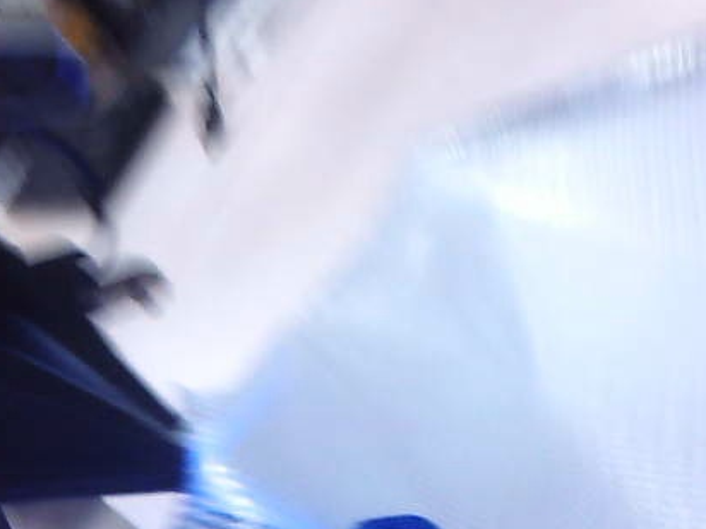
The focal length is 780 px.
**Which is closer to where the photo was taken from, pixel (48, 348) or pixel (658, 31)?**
pixel (48, 348)

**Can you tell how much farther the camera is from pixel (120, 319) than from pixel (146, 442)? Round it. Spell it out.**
thirty-seven centimetres

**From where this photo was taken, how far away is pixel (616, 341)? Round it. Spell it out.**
twenty-five centimetres

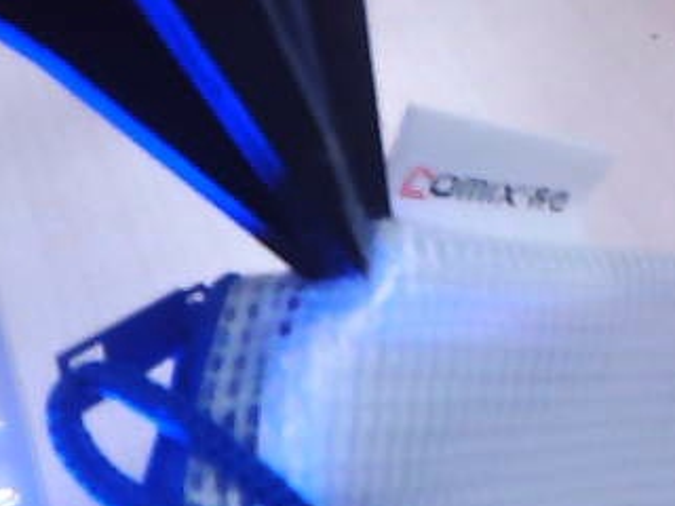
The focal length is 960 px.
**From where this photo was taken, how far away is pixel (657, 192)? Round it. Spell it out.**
twenty-four centimetres

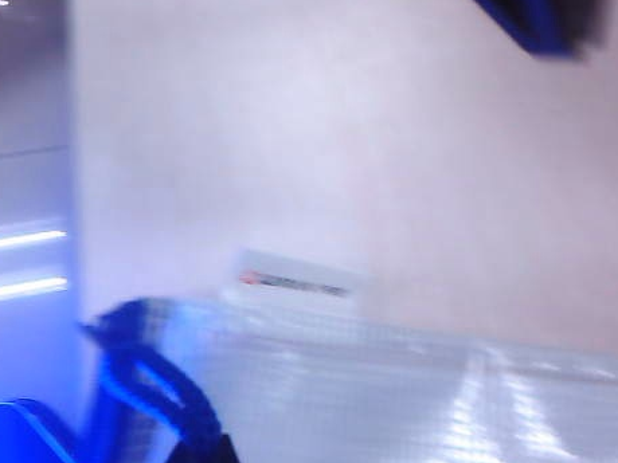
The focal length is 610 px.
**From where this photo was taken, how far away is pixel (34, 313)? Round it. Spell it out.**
one hundred one centimetres

